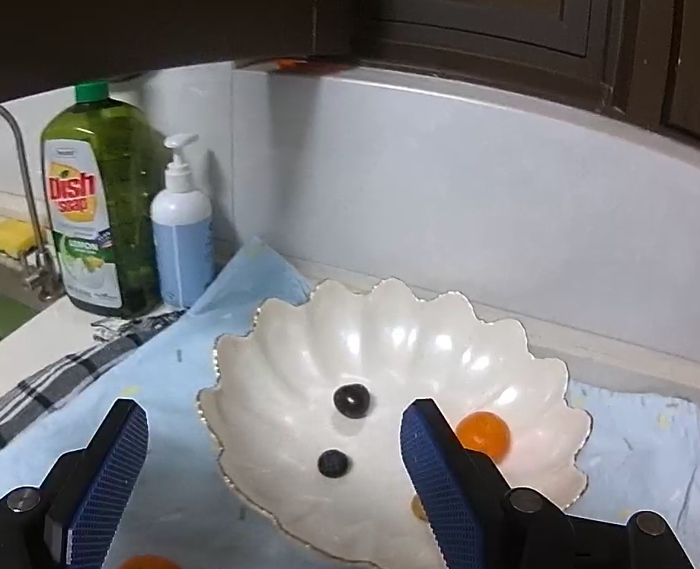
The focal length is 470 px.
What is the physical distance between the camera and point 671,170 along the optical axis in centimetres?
32.5

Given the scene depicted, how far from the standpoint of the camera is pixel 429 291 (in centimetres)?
45.4

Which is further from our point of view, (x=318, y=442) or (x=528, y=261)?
(x=528, y=261)

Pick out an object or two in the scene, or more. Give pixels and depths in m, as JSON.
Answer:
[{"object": "cloth", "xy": [192, 524], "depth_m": 0.271}, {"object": "bowl", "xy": [535, 364], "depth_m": 0.374}]

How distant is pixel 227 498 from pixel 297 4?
370mm

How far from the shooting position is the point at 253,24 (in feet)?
0.938

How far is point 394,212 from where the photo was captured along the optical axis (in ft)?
1.400

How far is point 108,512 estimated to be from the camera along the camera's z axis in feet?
0.259

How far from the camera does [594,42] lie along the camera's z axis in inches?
16.26

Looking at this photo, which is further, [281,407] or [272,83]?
[272,83]

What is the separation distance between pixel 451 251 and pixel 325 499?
24.4cm

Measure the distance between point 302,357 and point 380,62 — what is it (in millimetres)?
292

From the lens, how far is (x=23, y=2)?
5.70 inches

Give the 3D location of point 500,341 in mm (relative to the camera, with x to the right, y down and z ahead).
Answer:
(135, 50, 404)

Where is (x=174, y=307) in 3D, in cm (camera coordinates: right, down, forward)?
(-18.3, 2.5, 46.8)

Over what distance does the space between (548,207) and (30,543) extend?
40.9 centimetres

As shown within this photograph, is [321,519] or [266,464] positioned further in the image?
[266,464]

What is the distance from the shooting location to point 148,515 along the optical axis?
0.880 feet
